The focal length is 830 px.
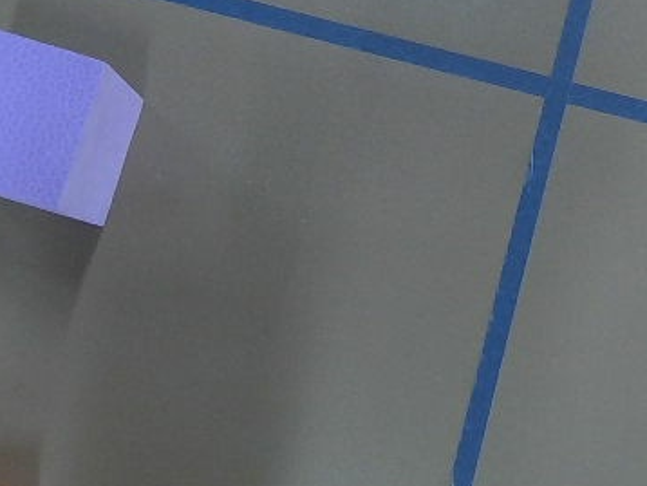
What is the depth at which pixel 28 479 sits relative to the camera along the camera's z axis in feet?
1.219

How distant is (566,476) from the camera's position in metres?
0.366

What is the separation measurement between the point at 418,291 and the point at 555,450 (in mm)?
93

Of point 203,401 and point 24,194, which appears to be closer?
point 24,194

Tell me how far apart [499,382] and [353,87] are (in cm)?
14.8

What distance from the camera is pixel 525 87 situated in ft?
1.238

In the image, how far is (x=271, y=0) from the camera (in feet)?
1.256

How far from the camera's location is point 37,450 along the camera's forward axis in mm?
372

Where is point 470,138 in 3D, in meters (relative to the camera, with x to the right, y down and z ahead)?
(0.067, -0.048, 0.377)

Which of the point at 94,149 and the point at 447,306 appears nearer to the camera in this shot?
the point at 94,149

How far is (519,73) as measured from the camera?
37.8 cm

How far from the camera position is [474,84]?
0.378m

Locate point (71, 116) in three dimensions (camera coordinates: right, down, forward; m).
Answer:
(-0.096, -0.048, 0.321)

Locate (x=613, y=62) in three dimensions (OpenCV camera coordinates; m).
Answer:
(0.133, -0.083, 0.377)

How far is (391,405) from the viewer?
370mm

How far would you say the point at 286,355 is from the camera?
0.373 m

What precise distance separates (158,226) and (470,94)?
154mm

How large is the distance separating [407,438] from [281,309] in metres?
0.080

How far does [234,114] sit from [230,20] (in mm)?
44

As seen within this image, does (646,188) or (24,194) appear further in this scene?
(646,188)

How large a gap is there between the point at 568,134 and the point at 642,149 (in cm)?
3.4
